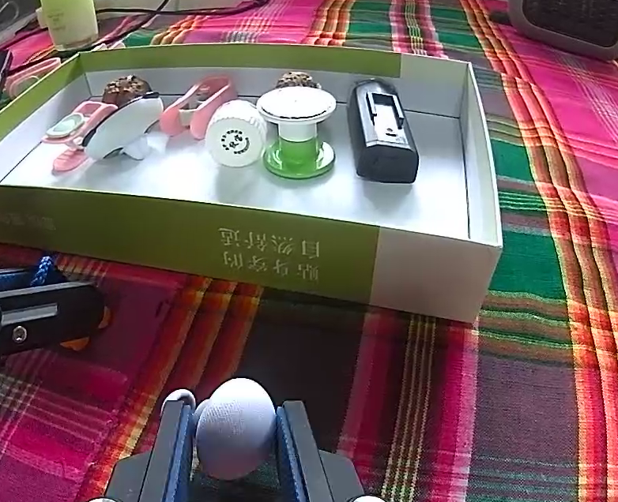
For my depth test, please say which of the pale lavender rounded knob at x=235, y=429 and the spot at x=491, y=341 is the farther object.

spot at x=491, y=341

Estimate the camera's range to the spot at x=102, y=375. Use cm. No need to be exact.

15

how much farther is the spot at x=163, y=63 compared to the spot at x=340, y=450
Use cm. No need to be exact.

14

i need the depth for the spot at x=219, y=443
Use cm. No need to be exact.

10

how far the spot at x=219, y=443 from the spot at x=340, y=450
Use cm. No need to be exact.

4

